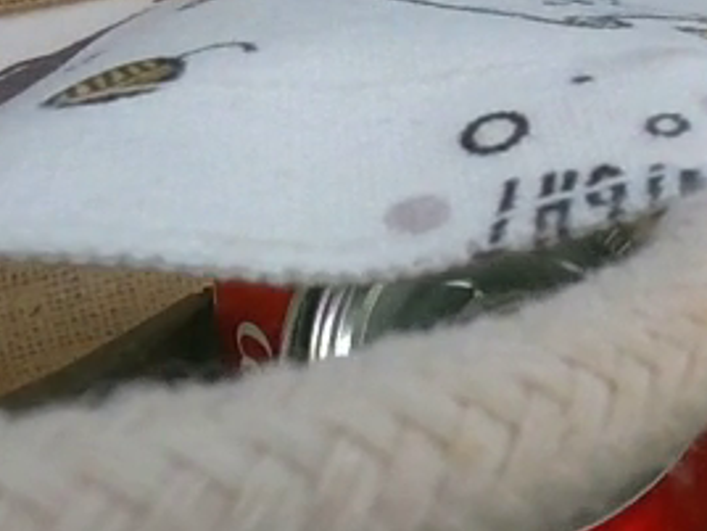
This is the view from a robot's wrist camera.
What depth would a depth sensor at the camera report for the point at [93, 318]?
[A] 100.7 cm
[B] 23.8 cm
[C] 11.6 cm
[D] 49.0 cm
[B]

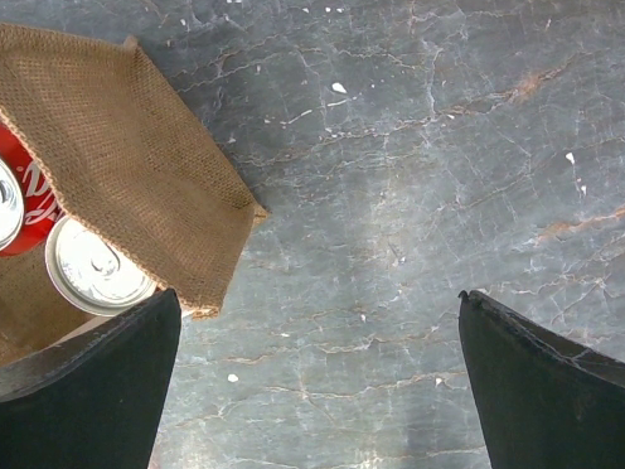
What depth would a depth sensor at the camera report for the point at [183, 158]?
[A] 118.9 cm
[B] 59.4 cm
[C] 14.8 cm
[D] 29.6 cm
[D]

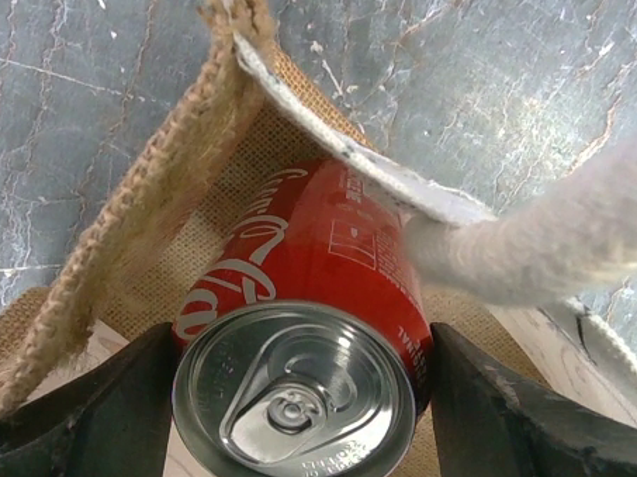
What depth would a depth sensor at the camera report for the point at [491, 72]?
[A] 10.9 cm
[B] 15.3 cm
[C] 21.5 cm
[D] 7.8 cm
[C]

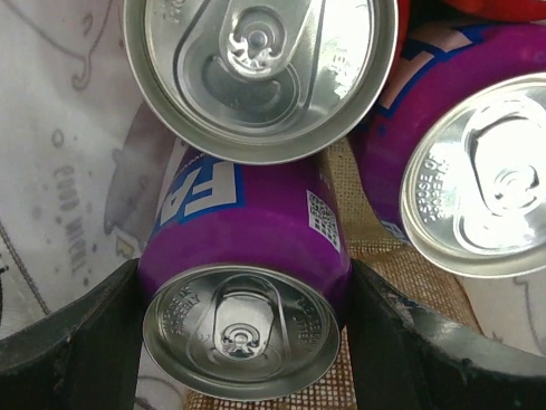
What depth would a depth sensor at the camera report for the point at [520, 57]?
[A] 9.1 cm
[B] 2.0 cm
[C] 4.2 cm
[A]

